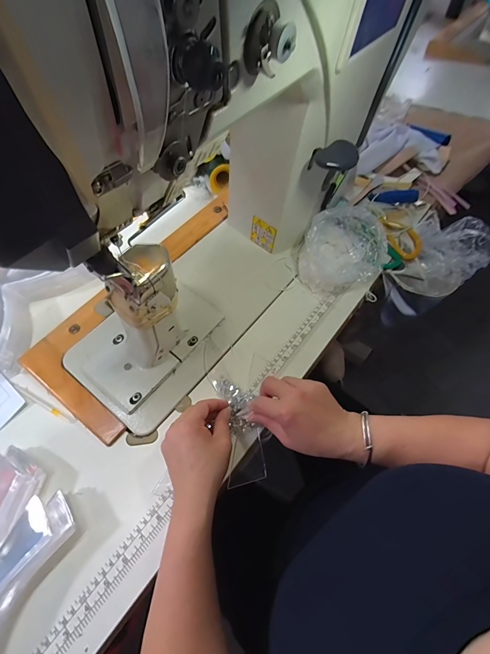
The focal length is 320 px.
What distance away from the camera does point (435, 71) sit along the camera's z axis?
1272mm

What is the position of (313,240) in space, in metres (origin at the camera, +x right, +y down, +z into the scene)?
(0.108, -0.137, 0.506)

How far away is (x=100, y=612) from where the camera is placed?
1.085 ft

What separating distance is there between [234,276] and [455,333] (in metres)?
1.19

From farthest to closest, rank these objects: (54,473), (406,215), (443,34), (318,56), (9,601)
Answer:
(443,34) → (406,215) → (54,473) → (9,601) → (318,56)

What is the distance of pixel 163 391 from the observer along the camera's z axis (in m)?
0.45

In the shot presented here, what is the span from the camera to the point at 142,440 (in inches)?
16.64

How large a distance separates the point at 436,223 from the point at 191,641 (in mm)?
727

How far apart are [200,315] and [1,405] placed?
0.31 meters

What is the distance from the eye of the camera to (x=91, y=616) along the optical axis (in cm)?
32.9

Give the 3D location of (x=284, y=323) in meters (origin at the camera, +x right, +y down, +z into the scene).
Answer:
(0.063, -0.005, 0.516)

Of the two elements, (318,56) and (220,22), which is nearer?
(220,22)

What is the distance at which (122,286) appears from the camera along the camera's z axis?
32.8 cm

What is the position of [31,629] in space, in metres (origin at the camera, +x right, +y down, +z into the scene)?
(-0.216, 0.306, 0.325)

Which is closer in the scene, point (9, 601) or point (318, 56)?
point (318, 56)

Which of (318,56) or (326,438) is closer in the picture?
(318,56)

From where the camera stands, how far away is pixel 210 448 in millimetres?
351

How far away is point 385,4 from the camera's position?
1.044ft

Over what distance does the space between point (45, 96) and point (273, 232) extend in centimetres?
42.1

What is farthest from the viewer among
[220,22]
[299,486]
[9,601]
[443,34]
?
[443,34]

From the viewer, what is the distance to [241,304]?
53.1cm

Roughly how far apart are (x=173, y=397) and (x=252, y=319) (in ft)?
0.56

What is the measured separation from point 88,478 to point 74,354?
17.2cm
